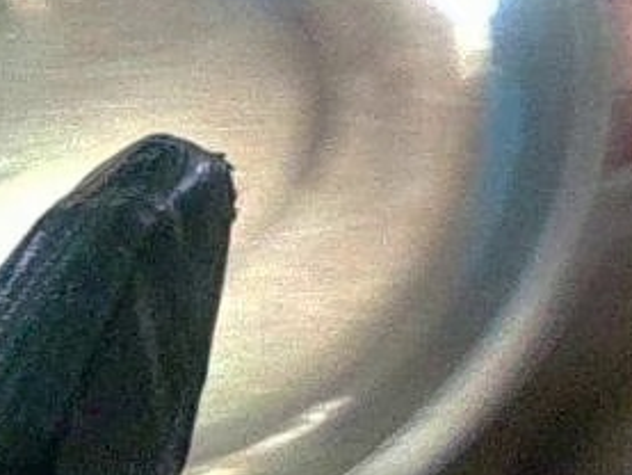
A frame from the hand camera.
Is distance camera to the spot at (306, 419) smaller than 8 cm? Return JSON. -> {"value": false}
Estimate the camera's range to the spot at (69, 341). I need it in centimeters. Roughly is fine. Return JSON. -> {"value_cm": 7}
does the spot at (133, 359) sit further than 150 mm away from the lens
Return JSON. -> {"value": false}
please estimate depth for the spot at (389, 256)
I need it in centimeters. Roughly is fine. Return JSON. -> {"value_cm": 16}
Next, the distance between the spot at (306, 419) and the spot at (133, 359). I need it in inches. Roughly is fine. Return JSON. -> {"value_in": 3}
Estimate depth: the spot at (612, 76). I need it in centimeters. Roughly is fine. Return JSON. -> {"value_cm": 14}
